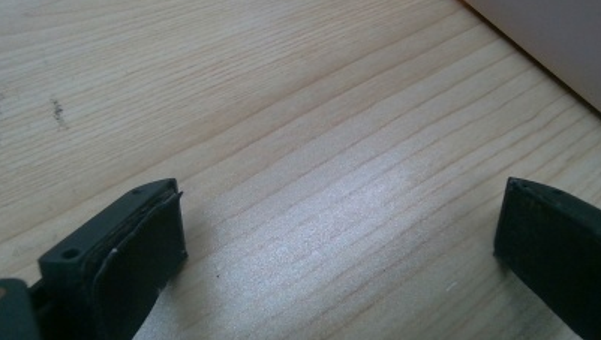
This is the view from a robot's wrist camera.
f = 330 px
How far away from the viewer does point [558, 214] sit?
That's 6.8 centimetres.
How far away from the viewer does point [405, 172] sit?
That's 11.1 centimetres.
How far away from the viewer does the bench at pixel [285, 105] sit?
That's 12.4 centimetres.
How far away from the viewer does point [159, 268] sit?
That's 7.4 centimetres.
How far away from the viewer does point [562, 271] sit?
That's 6.7 centimetres.
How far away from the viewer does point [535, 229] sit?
That's 7.3 centimetres.
